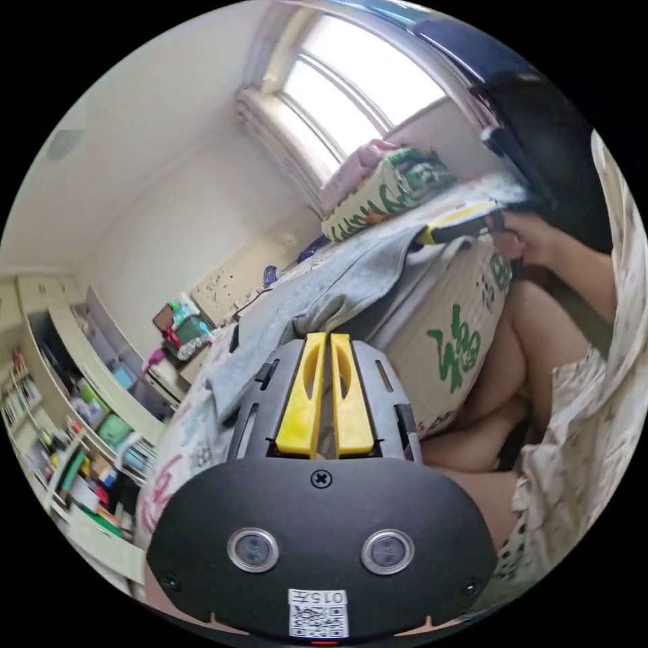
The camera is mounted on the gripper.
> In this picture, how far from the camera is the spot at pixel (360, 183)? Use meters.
1.295
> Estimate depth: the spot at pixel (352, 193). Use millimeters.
1388
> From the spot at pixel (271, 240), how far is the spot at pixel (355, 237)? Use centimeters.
206.0
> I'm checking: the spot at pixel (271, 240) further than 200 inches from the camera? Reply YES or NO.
NO
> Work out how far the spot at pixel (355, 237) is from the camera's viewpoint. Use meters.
1.410
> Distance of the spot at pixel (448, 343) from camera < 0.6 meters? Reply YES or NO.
YES
